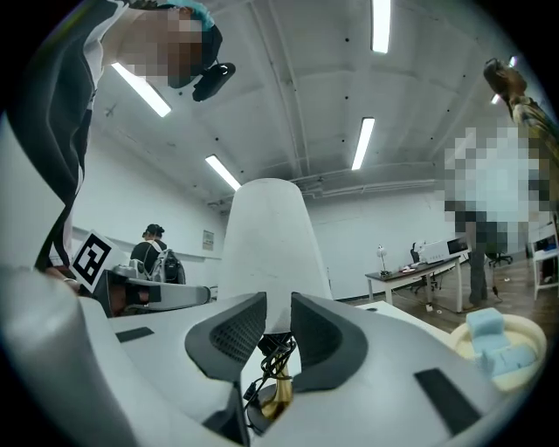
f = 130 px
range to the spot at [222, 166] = 207.6 centimetres.
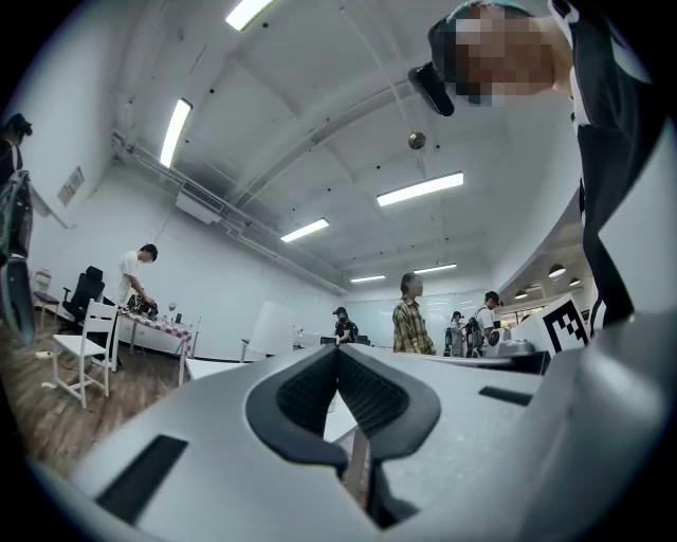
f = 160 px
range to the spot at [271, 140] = 186.9 centimetres.
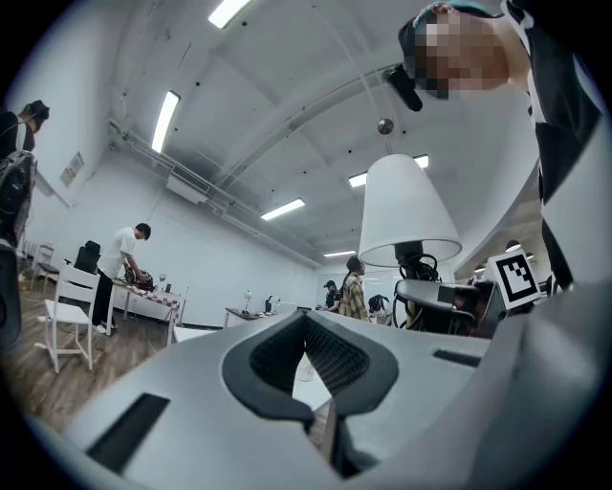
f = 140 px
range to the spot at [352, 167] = 272.0 centimetres.
